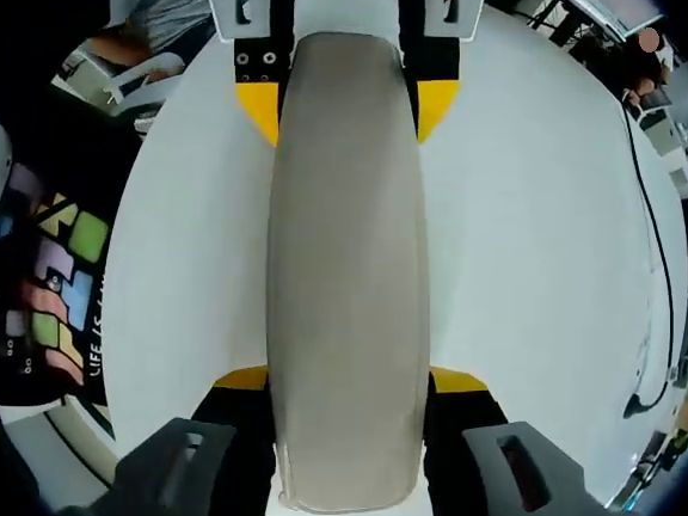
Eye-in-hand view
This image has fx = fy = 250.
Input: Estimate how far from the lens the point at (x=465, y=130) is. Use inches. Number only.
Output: 5.5
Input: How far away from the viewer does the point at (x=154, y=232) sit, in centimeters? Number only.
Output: 12.9
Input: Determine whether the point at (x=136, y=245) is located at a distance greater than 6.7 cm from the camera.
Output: yes
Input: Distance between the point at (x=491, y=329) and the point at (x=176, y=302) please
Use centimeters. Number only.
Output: 18.7
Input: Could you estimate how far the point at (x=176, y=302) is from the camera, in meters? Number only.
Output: 0.125
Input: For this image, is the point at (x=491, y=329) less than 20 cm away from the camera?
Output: yes
